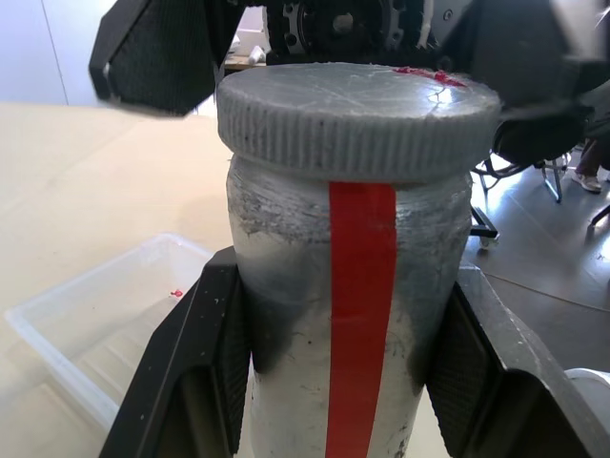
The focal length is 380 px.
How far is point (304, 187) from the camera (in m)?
0.057
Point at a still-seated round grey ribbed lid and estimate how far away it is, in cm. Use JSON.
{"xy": [363, 119], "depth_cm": 5.2}
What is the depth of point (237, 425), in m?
0.073
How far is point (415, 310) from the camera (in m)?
0.064
